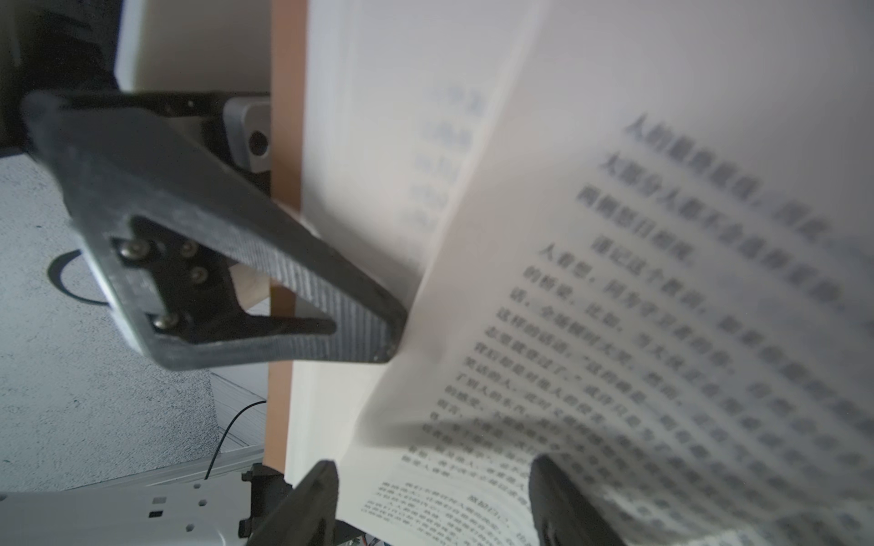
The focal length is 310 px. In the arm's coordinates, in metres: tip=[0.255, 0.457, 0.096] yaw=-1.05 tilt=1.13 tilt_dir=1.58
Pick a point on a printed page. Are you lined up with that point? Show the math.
Printed page: at (642, 325)
Going straight down, the gripper lands at: (455, 451)
Error right in the image ≈ 0.046 m
Error up in the image ≈ 0.042 m
Image right, in the arm's axes = (cos(yaw), sin(yaw)) = (cos(-1.05), sin(-1.05)) = (0.498, -0.867)
Image up, in the arm's axes = (-sin(yaw), cos(yaw)) = (0.867, 0.498)
Move = error right * image right + error up * image up = 0.046 * (0.498, -0.867) + 0.042 * (0.867, 0.498) = (0.059, -0.019) m
Target = tip + move = (0.255, 0.457) + (0.059, -0.019) = (0.314, 0.438) m
Length of the move = sqrt(0.059^2 + (-0.019)^2) = 0.062 m
Lined up (within 0.02 m)? 0.062 >= 0.02, so no
